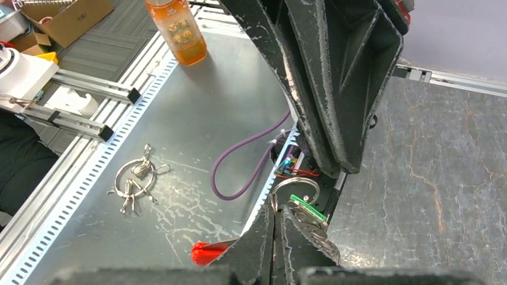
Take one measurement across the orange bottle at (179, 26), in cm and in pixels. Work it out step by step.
Real span ≈ 7.3 cm
Opposite edges: (163, 35), (194, 19)
Span in the image = √((194 − 163)² + (35 − 19)²) = 35 px
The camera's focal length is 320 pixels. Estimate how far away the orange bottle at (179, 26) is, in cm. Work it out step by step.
Depth = focal length × real span ÷ span in the image = 320 × 7.3 ÷ 35 = 66.7 cm
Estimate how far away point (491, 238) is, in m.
0.466
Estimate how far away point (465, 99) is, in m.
0.580
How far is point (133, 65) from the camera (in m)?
0.773
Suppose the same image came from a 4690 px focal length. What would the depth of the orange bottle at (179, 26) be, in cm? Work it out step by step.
Depth = focal length × real span ÷ span in the image = 4690 × 7.3 ÷ 35 = 978.2 cm
